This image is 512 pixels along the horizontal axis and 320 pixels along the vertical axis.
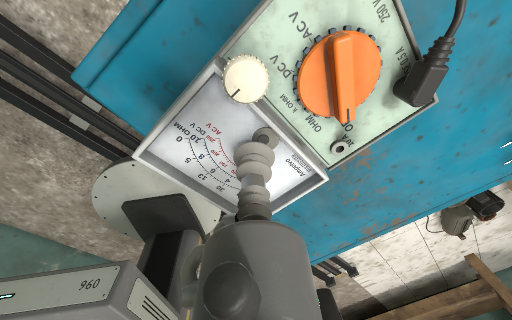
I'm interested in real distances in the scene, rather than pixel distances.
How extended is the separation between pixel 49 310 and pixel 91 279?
0.206 ft

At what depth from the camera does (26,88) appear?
2.343 ft

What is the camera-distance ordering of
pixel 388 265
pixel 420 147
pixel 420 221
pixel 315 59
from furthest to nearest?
pixel 388 265, pixel 420 221, pixel 420 147, pixel 315 59

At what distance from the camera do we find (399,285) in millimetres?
1877

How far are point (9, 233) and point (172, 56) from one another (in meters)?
1.583

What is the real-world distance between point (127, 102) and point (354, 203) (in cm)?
24.9

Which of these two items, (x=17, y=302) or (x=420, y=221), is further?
(x=420, y=221)

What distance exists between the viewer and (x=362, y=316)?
2276mm

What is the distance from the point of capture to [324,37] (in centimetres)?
9.4

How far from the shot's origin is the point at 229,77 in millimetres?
89

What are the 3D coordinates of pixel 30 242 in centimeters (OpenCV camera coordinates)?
(-119.6, 43.7, 110.4)

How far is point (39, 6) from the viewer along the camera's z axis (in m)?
0.594

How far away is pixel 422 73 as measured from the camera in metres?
0.094

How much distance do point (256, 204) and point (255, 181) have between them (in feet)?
0.052

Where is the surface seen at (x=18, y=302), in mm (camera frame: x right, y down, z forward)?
(-407, 244, 357)

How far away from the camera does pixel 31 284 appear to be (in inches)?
14.98

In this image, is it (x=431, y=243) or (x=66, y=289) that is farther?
(x=431, y=243)

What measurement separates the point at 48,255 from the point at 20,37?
1109mm

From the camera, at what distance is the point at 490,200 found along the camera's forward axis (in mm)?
1128

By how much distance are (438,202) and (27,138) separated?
4.140 ft

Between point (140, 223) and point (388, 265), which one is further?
point (388, 265)

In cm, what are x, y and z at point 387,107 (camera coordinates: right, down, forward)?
(7.6, -3.0, 12.0)

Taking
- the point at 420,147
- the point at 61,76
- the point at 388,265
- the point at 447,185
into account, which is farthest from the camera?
the point at 388,265
